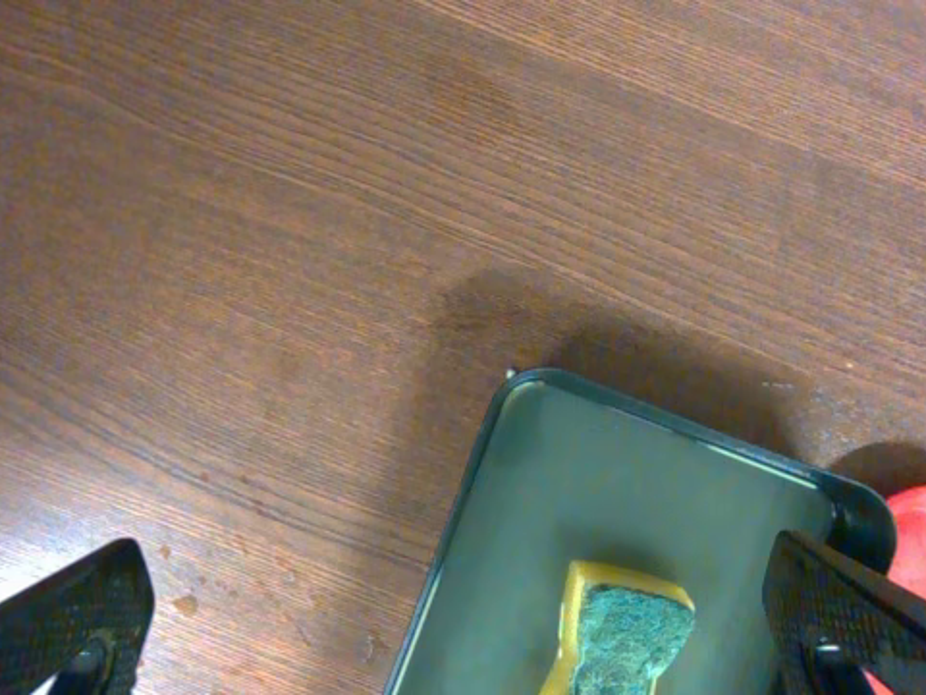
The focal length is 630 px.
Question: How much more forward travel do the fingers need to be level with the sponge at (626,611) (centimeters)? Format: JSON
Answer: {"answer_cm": 13.0}

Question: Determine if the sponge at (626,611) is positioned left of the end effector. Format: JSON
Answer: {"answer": false}

